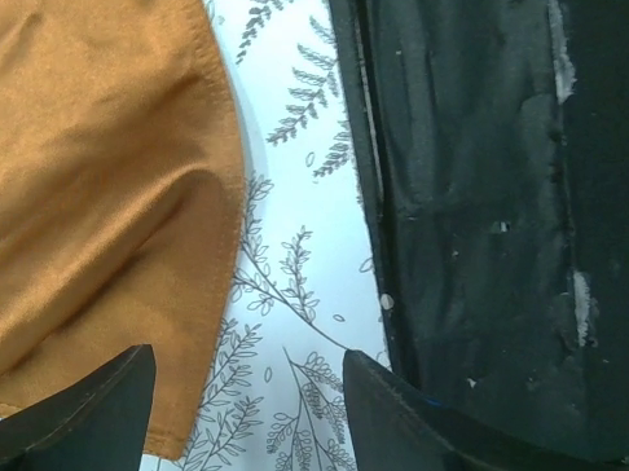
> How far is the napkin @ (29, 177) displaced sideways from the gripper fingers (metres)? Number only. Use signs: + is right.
-0.077
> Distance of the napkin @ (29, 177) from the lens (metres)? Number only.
0.178
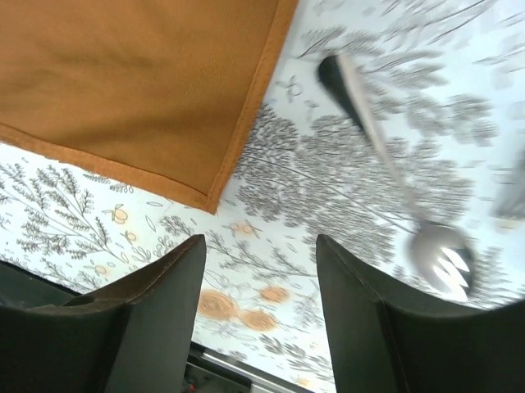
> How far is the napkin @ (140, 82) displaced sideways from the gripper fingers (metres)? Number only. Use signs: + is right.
-0.063
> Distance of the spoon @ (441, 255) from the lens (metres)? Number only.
0.193
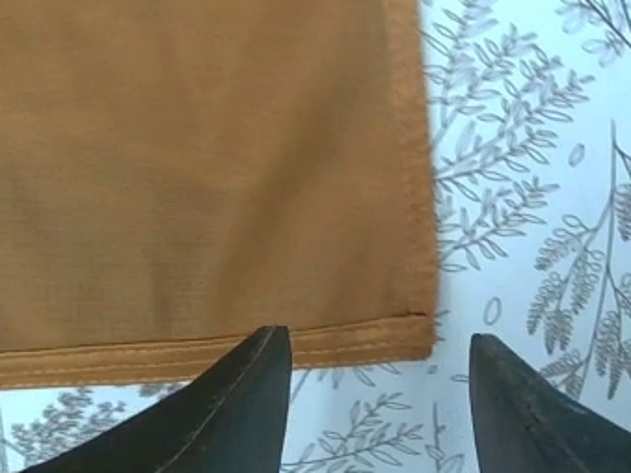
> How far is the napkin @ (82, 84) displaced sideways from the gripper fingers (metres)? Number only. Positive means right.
-0.076
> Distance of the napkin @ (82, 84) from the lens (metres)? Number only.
0.186
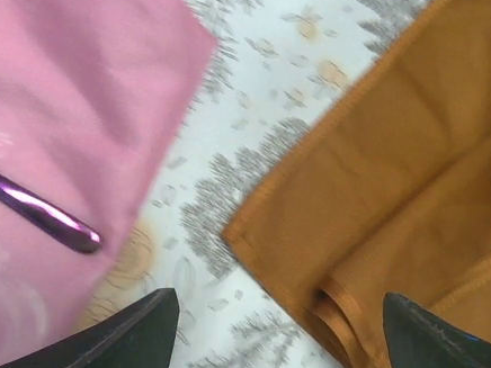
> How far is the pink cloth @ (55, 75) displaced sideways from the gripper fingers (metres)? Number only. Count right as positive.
-0.088
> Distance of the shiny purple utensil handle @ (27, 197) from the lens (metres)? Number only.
0.175
